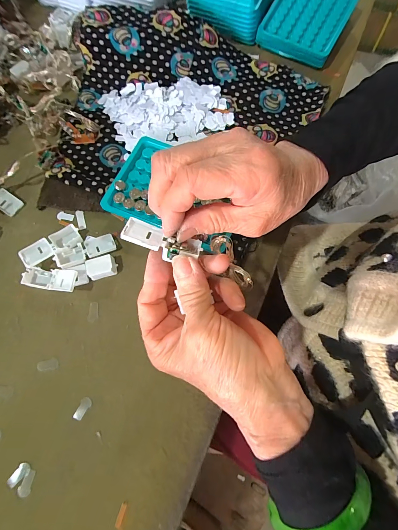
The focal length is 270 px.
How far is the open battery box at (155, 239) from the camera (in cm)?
19.1
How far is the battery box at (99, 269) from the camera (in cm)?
25.6
